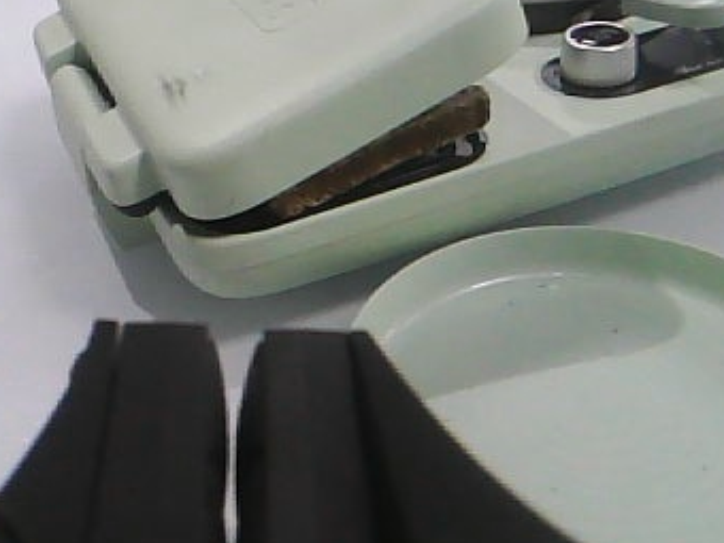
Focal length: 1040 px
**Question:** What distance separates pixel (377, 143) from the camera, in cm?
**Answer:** ~42.7 cm

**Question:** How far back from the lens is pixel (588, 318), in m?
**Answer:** ~0.447 m

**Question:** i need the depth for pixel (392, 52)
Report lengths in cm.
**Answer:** ~40.0 cm

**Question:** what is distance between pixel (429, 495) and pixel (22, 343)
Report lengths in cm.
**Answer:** ~40.6 cm

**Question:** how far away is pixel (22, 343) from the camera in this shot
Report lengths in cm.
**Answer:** ~45.8 cm

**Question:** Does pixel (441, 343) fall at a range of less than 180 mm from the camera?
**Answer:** No

